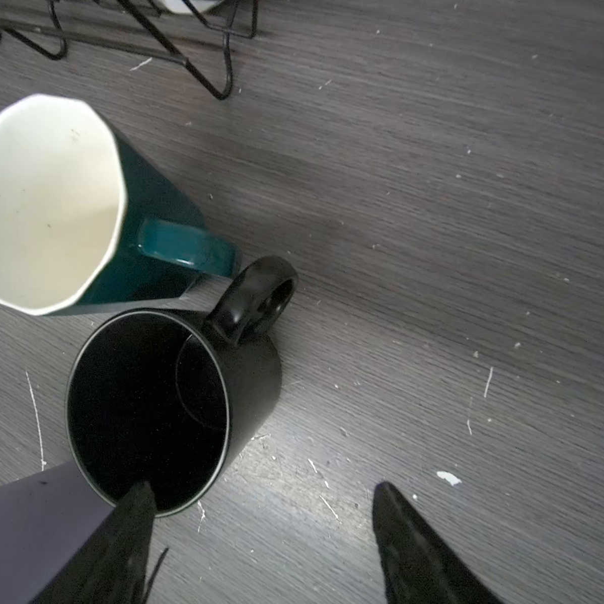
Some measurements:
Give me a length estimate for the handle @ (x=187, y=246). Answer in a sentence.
Judging from the image, the handle @ (x=187, y=246) is about 4.2 cm long.

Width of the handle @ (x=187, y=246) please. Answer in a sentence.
The handle @ (x=187, y=246) is roughly 1.6 cm across.

